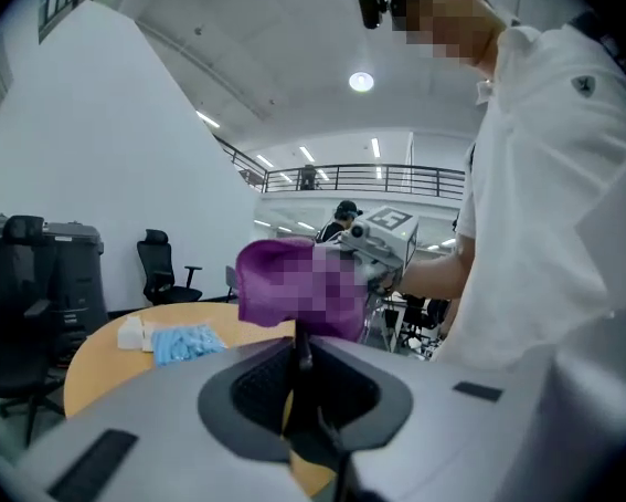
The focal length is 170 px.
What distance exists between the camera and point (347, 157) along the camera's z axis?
6607 millimetres

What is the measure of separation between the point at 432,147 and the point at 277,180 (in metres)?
4.92

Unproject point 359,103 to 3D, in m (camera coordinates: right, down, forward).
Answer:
(1.408, -4.283, 3.882)

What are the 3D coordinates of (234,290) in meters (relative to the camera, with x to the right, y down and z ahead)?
(-1.056, 0.532, 2.074)

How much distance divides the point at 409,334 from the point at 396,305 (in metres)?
1.14

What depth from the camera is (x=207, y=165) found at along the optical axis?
2.04m

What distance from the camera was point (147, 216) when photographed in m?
1.40

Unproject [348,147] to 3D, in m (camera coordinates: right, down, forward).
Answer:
(1.437, -4.089, 5.984)

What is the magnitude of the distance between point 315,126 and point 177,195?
4819 mm

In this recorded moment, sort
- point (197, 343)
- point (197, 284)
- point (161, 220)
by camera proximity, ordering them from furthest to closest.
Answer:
point (197, 284)
point (161, 220)
point (197, 343)

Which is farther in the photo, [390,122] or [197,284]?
[390,122]

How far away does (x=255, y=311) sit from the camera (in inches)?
4.93

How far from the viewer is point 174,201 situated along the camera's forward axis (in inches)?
67.15

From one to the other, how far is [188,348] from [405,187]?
488.2cm

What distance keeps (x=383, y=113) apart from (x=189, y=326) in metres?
5.82

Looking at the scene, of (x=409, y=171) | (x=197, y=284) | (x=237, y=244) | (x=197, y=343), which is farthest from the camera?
(x=409, y=171)

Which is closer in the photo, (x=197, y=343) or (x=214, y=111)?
(x=197, y=343)

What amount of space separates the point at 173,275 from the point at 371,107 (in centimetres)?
597.0

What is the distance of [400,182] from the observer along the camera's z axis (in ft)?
13.46

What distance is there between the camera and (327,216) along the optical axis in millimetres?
4440

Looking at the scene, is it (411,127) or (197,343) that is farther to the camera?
(411,127)

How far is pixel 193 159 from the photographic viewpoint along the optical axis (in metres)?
1.81

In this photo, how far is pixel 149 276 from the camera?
50.41 inches
